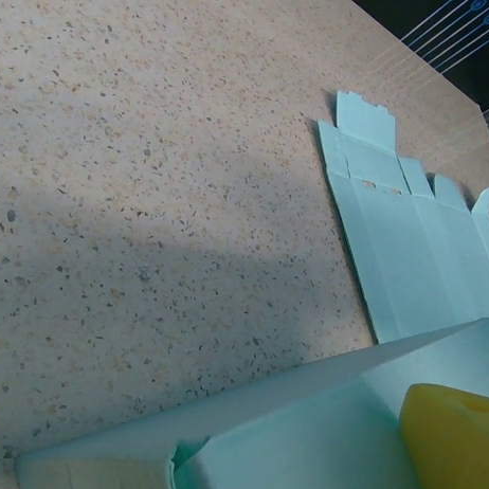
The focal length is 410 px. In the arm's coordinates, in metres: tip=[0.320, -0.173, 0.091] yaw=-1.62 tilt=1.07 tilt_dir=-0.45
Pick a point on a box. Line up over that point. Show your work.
Box: at (295, 434)
Spot straight below the gripper: (195, 404)
Offset right in the image ≈ 0.010 m
Offset up in the image ≈ -0.006 m
Image right, in the arm's axes = (cos(yaw), sin(yaw)) = (cos(-1.62), sin(-1.62)) = (-0.049, -0.999)
Image up, in the arm's axes = (-sin(yaw), cos(yaw)) = (0.999, -0.049)
Move = offset right · image right + offset up · image up = 0.010 · (-0.049, -0.999) + (-0.006) · (0.999, -0.049) = (-0.006, -0.010) m
New position = tip + move = (0.320, -0.173) + (-0.006, -0.010) = (0.314, -0.183) m
Distance to move = √((-0.006)² + (-0.010)²) = 0.012 m
Lined up to begin with (within 0.02 m)? 0.012 < 0.02, so yes
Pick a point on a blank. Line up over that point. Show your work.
Blank: at (422, 255)
Spot straight below the gripper: (195, 404)
Offset right in the image ≈ 0.305 m
Offset up in the image ≈ 0.155 m
Image right, in the arm's axes = (cos(yaw), sin(yaw)) = (cos(-1.62), sin(-1.62)) = (-0.049, -0.999)
Image up, in the arm's axes = (-sin(yaw), cos(yaw)) = (0.999, -0.049)
Move = offset right · image right + offset up · image up = 0.305 · (-0.049, -0.999) + 0.155 · (0.999, -0.049) = (0.140, -0.312) m
New position = tip + move = (0.320, -0.173) + (0.140, -0.312) = (0.460, -0.485) m
Distance to move = √(0.140² + (-0.312)²) = 0.342 m
Lined up to begin with (within 0.02 m)? 0.342 ≥ 0.02, so no
